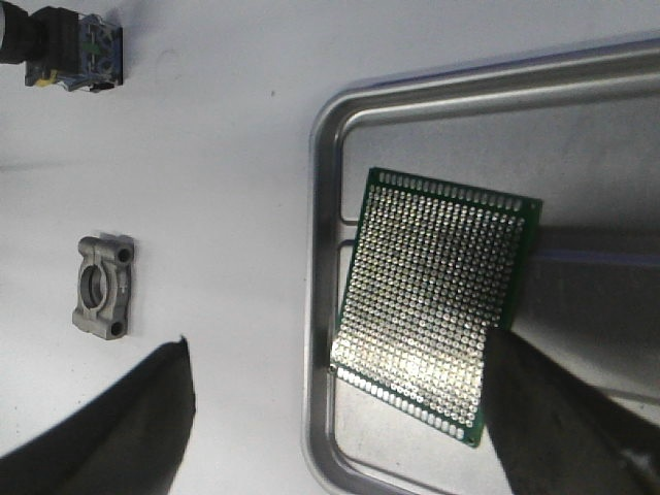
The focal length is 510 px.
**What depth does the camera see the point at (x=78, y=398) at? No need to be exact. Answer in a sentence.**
From the viewpoint of this photo, the point at (x=78, y=398) is 12in away.

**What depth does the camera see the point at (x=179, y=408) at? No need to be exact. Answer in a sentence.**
From the viewpoint of this photo, the point at (x=179, y=408) is 4in away.

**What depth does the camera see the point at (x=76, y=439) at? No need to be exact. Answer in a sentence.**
From the viewpoint of this photo, the point at (x=76, y=439) is 3in away.

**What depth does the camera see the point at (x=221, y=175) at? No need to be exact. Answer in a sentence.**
From the viewpoint of this photo, the point at (x=221, y=175) is 9in away.

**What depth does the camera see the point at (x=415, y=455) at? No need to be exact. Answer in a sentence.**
From the viewpoint of this photo, the point at (x=415, y=455) is 7in away.

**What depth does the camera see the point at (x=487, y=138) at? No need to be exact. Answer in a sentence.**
From the viewpoint of this photo, the point at (x=487, y=138) is 6in away.

